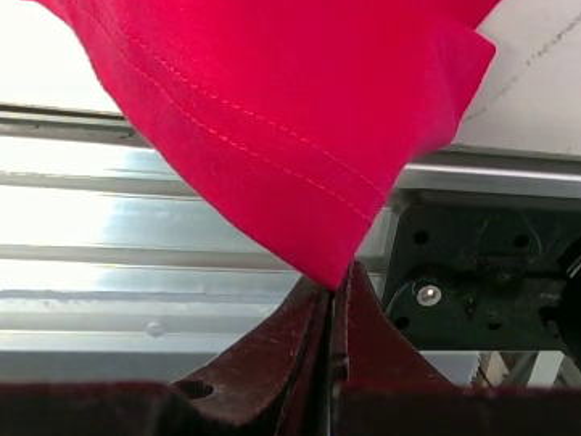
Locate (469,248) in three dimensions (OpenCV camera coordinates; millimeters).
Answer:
(69, 12, 240)

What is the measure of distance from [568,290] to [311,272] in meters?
0.139

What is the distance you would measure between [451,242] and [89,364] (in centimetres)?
15.0

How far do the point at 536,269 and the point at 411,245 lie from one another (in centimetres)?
5.5

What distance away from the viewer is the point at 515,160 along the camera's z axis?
23.4 cm

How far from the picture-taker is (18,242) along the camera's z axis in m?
0.234

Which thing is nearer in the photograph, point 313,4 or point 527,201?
point 313,4

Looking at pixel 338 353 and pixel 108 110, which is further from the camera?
pixel 108 110

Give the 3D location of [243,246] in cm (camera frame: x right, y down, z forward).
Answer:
(-1.7, 1.1, 24.2)

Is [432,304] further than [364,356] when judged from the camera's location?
Yes

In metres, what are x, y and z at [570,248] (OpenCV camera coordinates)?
(0.110, 0.012, 0.238)

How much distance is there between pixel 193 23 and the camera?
0.166 m

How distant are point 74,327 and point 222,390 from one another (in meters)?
0.190

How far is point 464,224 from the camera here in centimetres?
23.4

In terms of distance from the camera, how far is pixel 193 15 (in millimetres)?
166

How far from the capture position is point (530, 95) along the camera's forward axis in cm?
21.9

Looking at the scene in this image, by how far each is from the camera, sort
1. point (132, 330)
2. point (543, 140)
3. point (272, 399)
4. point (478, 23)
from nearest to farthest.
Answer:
1. point (272, 399)
2. point (478, 23)
3. point (543, 140)
4. point (132, 330)

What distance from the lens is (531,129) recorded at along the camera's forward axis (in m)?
0.226

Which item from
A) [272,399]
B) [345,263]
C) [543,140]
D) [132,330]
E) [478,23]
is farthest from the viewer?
[132,330]

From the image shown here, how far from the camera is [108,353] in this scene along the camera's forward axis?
0.259 meters

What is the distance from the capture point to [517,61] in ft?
0.697

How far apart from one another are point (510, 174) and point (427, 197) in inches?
1.33

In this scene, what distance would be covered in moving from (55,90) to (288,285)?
108mm
